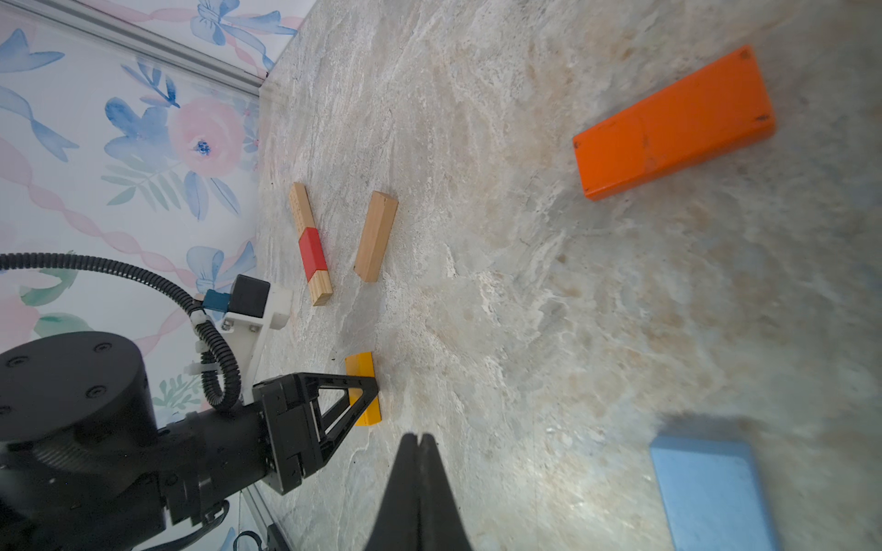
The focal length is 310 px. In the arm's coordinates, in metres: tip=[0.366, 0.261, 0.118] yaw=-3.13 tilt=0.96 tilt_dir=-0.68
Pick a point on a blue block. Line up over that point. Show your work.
Blue block: pixel (705, 473)
Where the gripper would land: (570, 390)
Offset right in the picture ~ 0.054 m
Offset up in the picture ~ -0.016 m
Picture right, in the arm's axes = (cos(yaw), sin(yaw)) = (cos(-3.13), sin(-3.13)) = (-1.000, -0.012)
Picture up, in the arm's axes = (-sin(yaw), cos(yaw)) = (0.012, -1.000)
Move = offset right * picture right + offset up * picture up = 0.054 * (-1.000, -0.012) + (-0.016) * (0.012, -1.000) = (-0.054, 0.015) m
New position = tip + move = (0.366, 0.261) + (-0.054, 0.015) = (0.312, 0.276) m
Length of the move = sqrt((-0.054)**2 + 0.015**2) = 0.056 m
Lined up before moving (within 0.02 m)? 0.056 >= 0.02, so no
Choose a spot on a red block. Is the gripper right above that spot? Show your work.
Red block: pixel (310, 245)
Where the gripper would land: (570, 390)
Offset right in the picture ~ -0.297 m
Offset up in the picture ~ 0.109 m
Picture right, in the arm's axes = (cos(yaw), sin(yaw)) = (cos(-3.13), sin(-3.13)) = (-1.000, -0.012)
Picture up, in the arm's axes = (-sin(yaw), cos(yaw)) = (0.012, -1.000)
Move = offset right * picture right + offset up * picture up = -0.297 * (-1.000, -0.012) + 0.109 * (0.012, -1.000) = (0.298, -0.105) m
New position = tip + move = (0.366, 0.261) + (0.298, -0.105) = (0.664, 0.156) m
Length of the move = sqrt(0.298**2 + (-0.105)**2) = 0.316 m
Lined up (within 0.02 m)? 0.316 >= 0.02, so no
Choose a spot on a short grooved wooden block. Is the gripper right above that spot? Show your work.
Short grooved wooden block: pixel (384, 205)
Where the gripper would land: (570, 390)
Offset right in the picture ~ -0.148 m
Offset up in the picture ~ 0.124 m
Picture right, in the arm's axes = (cos(yaw), sin(yaw)) = (cos(-3.13), sin(-3.13)) = (-1.000, -0.012)
Picture up, in the arm's axes = (-sin(yaw), cos(yaw)) = (0.012, -1.000)
Move = offset right * picture right + offset up * picture up = -0.148 * (-1.000, -0.012) + 0.124 * (0.012, -1.000) = (0.149, -0.122) m
New position = tip + move = (0.366, 0.261) + (0.149, -0.122) = (0.515, 0.139) m
Length of the move = sqrt(0.149**2 + (-0.122)**2) = 0.193 m
Lined up (within 0.02 m)? 0.193 >= 0.02, so no
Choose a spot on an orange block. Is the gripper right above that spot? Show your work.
Orange block: pixel (709, 115)
Where the gripper would land: (570, 390)
Offset right in the picture ~ 0.062 m
Offset up in the picture ~ 0.109 m
Picture right, in the arm's axes = (cos(yaw), sin(yaw)) = (cos(-3.13), sin(-3.13)) = (-1.000, -0.012)
Picture up, in the arm's axes = (-sin(yaw), cos(yaw)) = (0.012, -1.000)
Move = offset right * picture right + offset up * picture up = 0.062 * (-1.000, -0.012) + 0.109 * (0.012, -1.000) = (-0.061, -0.110) m
New position = tip + move = (0.366, 0.261) + (-0.061, -0.110) = (0.305, 0.151) m
Length of the move = sqrt((-0.061)**2 + (-0.110)**2) = 0.126 m
Lined up (within 0.02 m)? 0.126 >= 0.02, so no
